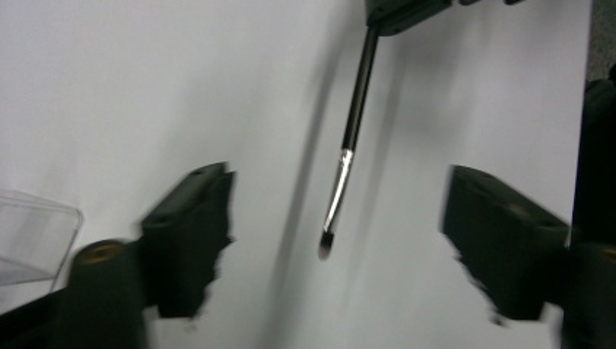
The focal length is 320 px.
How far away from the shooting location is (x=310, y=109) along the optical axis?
22.3cm

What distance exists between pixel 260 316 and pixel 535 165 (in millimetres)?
208

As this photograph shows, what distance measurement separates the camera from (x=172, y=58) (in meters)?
0.23

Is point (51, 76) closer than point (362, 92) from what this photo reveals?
No

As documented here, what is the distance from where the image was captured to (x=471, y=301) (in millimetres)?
195

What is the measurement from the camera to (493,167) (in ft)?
0.70

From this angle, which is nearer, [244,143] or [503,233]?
[503,233]

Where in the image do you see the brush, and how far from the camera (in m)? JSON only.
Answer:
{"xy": [350, 134], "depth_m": 0.160}

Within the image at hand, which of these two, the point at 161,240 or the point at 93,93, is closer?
the point at 161,240

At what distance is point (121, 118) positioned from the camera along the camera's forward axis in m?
0.22

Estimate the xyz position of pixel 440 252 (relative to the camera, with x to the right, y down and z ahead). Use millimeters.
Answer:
(85, 50, 202)

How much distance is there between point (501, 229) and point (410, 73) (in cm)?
17.8

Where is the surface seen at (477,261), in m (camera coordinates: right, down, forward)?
(0.046, 0.024, 0.086)

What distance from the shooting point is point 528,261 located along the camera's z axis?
6.9 cm

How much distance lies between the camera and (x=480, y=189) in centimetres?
8.5

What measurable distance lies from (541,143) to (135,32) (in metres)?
0.30

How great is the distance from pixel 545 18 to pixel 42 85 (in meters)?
0.38

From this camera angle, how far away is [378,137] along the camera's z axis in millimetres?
218
